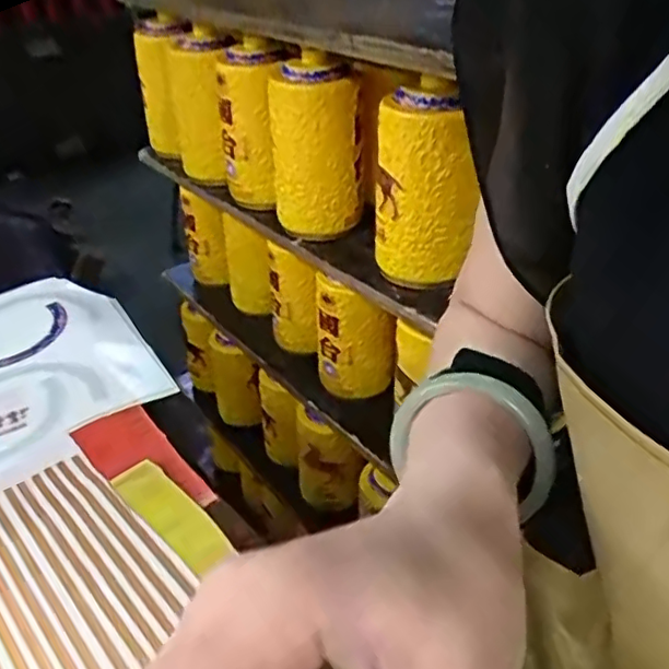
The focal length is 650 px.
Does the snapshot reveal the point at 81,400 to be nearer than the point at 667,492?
No

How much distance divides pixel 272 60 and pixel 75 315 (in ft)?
1.09

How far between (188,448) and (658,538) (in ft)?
3.44

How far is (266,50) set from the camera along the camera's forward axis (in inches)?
26.82

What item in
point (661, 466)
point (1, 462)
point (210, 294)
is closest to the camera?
point (661, 466)

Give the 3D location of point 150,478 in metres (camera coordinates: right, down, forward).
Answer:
(-0.110, 0.086, 0.392)

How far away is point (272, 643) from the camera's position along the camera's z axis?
0.469 feet

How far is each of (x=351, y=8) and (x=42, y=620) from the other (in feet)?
2.82

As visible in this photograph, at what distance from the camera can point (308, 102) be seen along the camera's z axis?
59.9 centimetres

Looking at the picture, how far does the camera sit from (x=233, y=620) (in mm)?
147

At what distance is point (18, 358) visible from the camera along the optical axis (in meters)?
0.51

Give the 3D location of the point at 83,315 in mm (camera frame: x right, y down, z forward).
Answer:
(-215, -16, 560)

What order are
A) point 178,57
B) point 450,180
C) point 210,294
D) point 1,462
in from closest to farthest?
point 1,462 < point 450,180 < point 178,57 < point 210,294

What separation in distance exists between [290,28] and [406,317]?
0.941 ft

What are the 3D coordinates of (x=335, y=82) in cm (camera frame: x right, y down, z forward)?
(0.1, -23.0, 59.7)

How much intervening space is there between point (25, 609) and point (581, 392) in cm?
30.5

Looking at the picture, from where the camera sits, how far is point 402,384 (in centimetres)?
67.3

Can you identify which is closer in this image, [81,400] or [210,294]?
[81,400]

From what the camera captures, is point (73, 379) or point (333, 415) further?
point (333, 415)

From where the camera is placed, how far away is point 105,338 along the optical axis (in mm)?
531

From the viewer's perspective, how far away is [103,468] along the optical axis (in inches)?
15.83

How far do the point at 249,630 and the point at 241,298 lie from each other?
78.6 centimetres

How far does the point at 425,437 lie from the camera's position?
0.26 meters
